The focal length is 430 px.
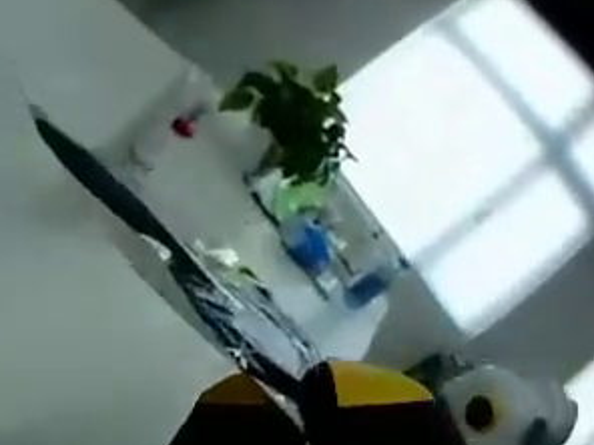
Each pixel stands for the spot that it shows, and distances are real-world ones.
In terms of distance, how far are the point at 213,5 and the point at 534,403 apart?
3153 millimetres

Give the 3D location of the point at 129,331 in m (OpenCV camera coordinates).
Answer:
(-0.151, 0.102, 0.357)

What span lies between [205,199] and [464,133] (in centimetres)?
207.0

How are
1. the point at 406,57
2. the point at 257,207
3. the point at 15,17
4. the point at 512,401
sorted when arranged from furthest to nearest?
the point at 406,57
the point at 257,207
the point at 15,17
the point at 512,401

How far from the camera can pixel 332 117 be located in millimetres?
1145

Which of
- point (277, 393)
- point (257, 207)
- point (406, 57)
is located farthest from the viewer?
point (406, 57)

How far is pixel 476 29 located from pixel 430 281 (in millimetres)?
1659

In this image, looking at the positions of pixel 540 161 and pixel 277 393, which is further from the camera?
pixel 540 161

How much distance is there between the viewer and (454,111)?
2416 mm

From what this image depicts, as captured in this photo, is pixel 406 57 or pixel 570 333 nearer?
pixel 570 333

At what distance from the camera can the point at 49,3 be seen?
1.963 ft

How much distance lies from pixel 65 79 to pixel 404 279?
2.193 m

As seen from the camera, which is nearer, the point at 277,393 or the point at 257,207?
the point at 277,393

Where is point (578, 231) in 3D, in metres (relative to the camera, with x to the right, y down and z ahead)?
(1.698, 0.106, 2.175)

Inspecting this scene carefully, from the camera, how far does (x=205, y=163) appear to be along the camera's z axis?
0.900 meters

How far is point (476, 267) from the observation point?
231.6 centimetres

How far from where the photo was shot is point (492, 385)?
229mm

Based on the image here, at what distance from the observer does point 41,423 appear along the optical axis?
21.3cm

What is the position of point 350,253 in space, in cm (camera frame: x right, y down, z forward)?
(21.3, 12.7, 171.1)

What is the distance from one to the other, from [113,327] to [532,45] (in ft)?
9.487

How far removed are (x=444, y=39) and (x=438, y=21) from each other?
0.143 metres

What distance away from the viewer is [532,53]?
231.3cm

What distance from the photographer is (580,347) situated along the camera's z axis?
210.3 cm
